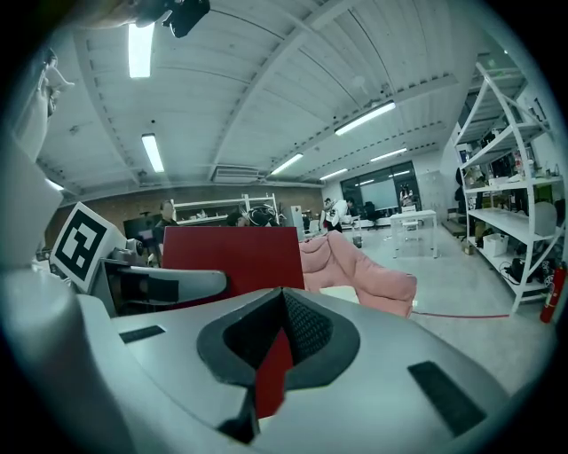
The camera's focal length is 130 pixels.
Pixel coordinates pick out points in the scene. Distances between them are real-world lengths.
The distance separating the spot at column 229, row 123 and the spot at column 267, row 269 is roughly 2.56 m.
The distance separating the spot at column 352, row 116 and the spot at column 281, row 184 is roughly 3.35 m.
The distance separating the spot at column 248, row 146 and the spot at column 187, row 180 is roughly 2.12 m.
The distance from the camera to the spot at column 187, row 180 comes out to 3.31 m.
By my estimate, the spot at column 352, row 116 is 2.01 m from the camera.
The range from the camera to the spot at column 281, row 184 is 4.99 m.
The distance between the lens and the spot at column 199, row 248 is 0.13 m.
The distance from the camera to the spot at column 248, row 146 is 2.78 m.
